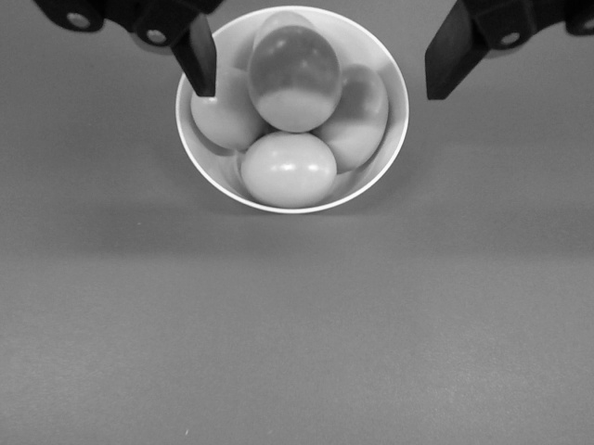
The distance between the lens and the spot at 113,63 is 239 mm.
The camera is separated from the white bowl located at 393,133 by 192 mm.
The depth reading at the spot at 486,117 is 233 mm.
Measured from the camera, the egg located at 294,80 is 161 mm away.
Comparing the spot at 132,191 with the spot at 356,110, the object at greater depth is the spot at 132,191.
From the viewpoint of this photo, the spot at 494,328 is 201 mm away.
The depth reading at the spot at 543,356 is 198 mm.
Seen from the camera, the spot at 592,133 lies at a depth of 230 mm.
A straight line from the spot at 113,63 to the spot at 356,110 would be 170 mm long.
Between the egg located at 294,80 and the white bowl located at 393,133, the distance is 63 mm.
